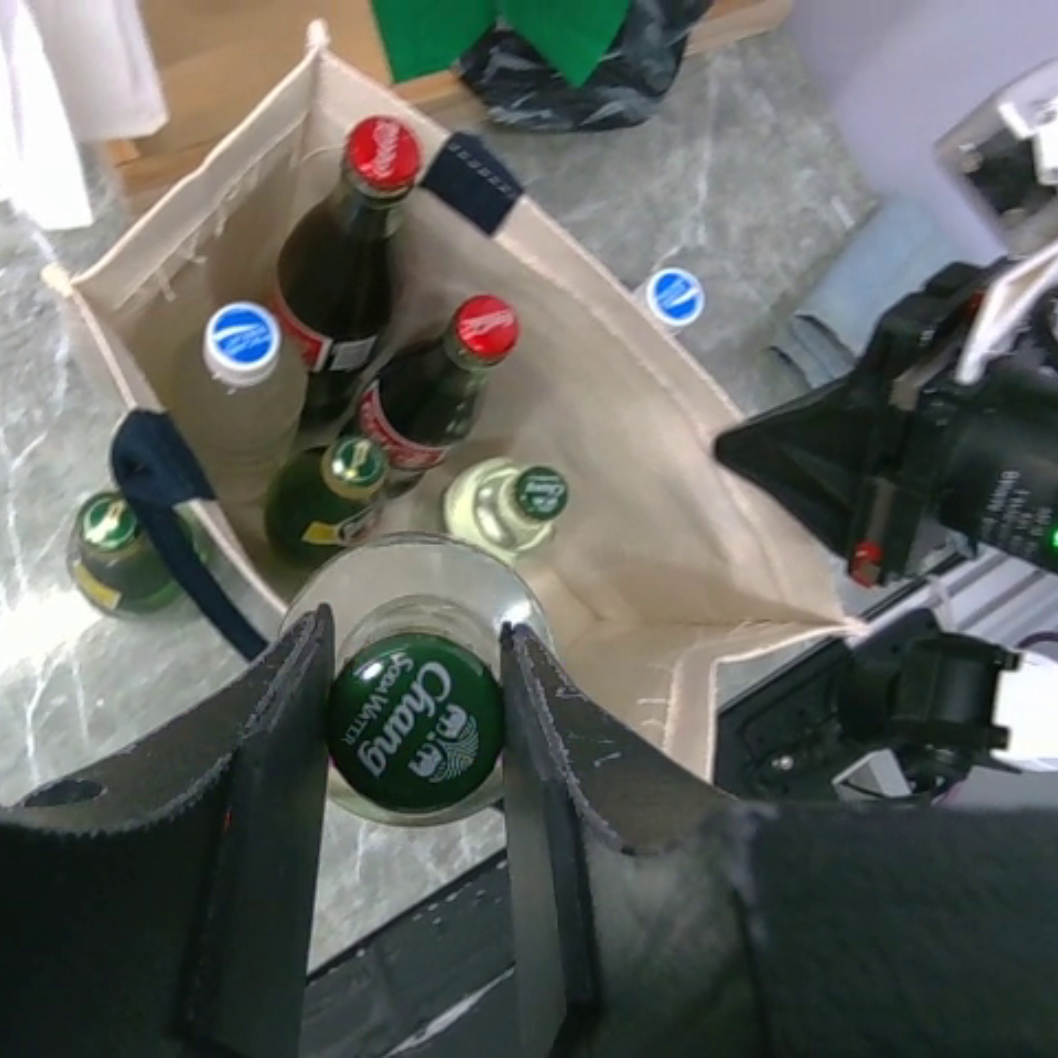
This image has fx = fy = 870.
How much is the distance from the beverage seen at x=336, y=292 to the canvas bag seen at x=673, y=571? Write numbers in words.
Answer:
Nine inches.
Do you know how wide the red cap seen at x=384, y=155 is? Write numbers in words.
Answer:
One inch.
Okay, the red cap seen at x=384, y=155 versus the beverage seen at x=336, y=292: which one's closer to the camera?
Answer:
The red cap.
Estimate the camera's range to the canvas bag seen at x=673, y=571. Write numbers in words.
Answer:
Eighteen inches.
